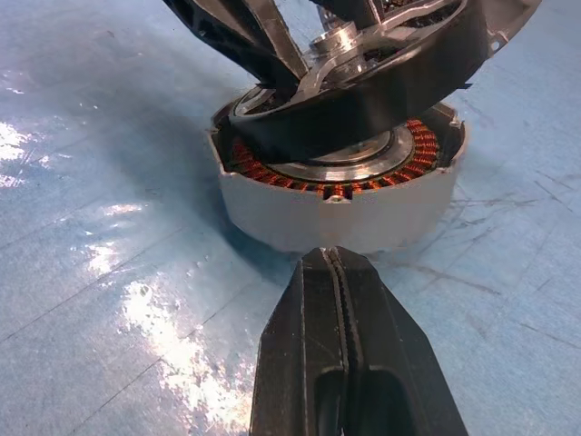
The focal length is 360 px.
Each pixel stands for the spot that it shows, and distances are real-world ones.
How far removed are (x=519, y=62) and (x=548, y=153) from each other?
0.095 m

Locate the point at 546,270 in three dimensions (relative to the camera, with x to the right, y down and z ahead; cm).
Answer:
(11.3, 2.2, 15.2)

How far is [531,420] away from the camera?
0.117 meters

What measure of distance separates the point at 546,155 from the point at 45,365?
0.250 meters

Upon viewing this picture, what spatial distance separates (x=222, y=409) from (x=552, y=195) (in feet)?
0.601

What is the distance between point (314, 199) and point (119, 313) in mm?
77

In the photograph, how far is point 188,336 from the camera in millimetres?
119

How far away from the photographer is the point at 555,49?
0.880 ft

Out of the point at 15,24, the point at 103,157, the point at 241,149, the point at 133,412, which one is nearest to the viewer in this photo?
the point at 133,412

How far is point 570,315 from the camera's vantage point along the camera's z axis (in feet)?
0.464

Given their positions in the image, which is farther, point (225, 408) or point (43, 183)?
point (43, 183)

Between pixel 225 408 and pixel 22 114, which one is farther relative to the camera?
pixel 22 114

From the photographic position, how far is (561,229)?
16.7 cm

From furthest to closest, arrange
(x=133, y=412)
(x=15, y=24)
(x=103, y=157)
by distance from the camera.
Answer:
(x=15, y=24) > (x=103, y=157) > (x=133, y=412)

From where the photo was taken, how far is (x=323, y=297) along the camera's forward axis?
7.3cm

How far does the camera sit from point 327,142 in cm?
9.8

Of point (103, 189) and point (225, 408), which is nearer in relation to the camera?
point (225, 408)

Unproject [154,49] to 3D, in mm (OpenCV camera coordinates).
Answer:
(-77, -101, 210)

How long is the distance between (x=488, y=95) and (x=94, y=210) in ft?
0.762

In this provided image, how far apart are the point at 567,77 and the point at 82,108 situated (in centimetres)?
31.0

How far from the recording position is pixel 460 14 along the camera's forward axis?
0.081 m

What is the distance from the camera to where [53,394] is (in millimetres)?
105

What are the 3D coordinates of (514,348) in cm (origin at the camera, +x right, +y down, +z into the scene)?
(8.5, 4.7, 13.0)
